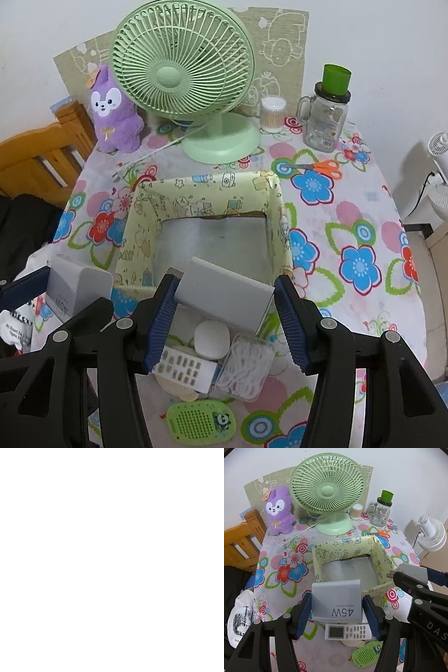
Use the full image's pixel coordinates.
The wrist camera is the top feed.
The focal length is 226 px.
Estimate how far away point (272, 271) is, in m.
0.296
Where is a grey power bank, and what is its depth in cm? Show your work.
Position in the image: (225, 297)
Edge pixels: (214, 318), (232, 271)
Span in the image = √((232 - 214)² + (318 - 271)²) = 50 px
Actual span ≈ 2.4 cm
Depth = focal length · actual span / span in the image = 226 · 2.4 / 50 = 10.8 cm
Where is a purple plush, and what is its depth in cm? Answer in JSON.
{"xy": [115, 115], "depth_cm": 41.3}
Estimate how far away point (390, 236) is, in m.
0.329
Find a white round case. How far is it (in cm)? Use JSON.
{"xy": [212, 338], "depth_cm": 26.4}
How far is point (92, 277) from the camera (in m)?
0.119
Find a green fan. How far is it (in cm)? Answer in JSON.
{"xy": [181, 75], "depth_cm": 24.4}
